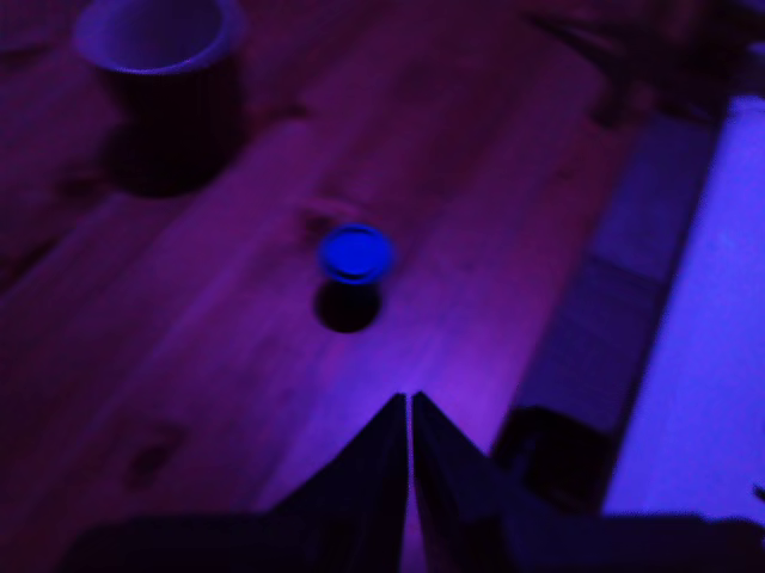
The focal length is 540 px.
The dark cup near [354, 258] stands 1.6 in high.
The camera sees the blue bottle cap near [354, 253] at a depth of 10.9 in.
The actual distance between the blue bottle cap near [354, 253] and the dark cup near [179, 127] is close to 5.1 in.
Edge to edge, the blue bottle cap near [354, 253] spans 1.5 in.
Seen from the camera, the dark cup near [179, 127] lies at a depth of 12.2 in.
